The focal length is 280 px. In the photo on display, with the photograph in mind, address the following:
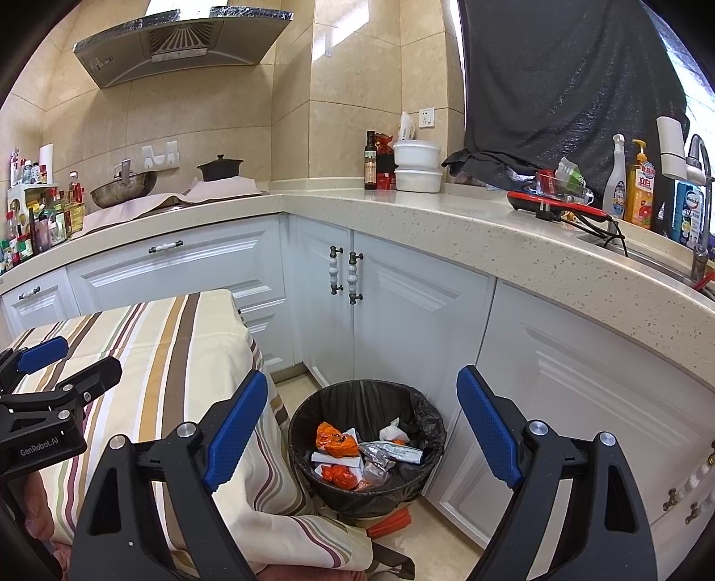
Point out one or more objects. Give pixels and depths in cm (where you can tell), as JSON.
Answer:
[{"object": "wok", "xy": [127, 189]}, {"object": "black pot", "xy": [220, 168], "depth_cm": 88.5}, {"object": "speckled counter", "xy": [447, 219], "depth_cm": 33.2}, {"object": "black-lined trash bin", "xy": [416, 416], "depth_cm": 47.2}]

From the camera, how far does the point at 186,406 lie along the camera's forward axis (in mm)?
251

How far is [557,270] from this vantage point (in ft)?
0.74

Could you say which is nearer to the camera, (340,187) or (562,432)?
(562,432)

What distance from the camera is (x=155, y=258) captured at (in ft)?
2.17

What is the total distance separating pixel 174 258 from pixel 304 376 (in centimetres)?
74.4

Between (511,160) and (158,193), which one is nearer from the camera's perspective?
(511,160)

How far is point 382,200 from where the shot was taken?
477mm

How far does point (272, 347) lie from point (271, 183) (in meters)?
0.82

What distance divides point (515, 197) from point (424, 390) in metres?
0.48

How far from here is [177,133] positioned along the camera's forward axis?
0.91 meters

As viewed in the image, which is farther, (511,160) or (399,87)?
(399,87)

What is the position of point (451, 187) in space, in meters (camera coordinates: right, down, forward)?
(0.336, -0.424, 0.926)

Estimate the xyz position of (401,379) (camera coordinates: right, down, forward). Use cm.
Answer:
(8.4, 16.6, 56.1)

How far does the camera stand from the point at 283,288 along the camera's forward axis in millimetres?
979

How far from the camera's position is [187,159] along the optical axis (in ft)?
3.28

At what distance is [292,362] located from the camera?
1.12 meters

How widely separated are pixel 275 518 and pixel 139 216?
869 millimetres
